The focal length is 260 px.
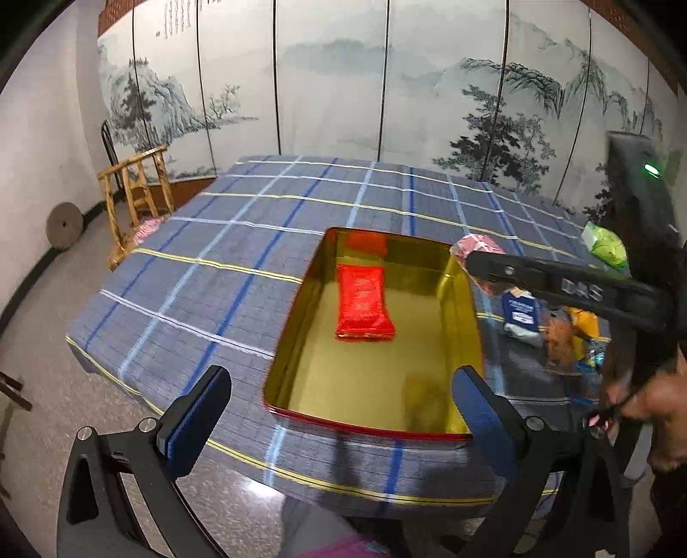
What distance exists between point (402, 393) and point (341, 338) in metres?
0.087

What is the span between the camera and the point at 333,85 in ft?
2.955

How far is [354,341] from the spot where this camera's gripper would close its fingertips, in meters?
0.147

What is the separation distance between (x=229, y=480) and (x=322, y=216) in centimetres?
81.0

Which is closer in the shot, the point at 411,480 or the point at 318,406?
the point at 411,480

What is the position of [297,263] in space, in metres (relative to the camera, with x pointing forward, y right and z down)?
(0.357, -0.061, -0.039)

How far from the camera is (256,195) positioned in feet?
1.676

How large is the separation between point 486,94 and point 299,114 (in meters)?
0.852

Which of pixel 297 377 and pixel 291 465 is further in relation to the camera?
pixel 297 377

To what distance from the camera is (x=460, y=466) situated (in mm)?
180

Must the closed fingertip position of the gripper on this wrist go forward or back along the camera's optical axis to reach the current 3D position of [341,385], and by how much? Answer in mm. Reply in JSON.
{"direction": "forward", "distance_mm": 110}

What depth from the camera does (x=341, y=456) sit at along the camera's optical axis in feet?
0.633

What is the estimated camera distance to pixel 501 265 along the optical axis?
14.5cm

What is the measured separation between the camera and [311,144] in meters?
1.133

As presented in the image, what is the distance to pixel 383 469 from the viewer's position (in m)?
0.183

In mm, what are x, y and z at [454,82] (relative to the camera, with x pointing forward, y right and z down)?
(764, 465, -870)

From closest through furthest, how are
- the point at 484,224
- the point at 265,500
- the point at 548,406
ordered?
the point at 548,406 < the point at 484,224 < the point at 265,500

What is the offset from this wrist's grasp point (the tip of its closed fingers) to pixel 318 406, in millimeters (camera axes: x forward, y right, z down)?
(94, -21, 69)

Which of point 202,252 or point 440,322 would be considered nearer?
point 440,322

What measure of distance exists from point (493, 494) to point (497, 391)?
111 mm

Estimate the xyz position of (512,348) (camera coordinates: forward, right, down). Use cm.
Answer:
(26.5, 20.5, 6.8)

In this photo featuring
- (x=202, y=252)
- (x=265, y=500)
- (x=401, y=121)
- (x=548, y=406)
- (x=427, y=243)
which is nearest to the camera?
(x=548, y=406)

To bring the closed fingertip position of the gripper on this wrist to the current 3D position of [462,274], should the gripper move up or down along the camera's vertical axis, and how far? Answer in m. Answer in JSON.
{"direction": "up", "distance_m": 0.055}

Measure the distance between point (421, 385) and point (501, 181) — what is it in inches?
47.63

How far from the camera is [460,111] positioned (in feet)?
2.802

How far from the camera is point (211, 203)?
0.493 m

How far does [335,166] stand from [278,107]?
0.735m
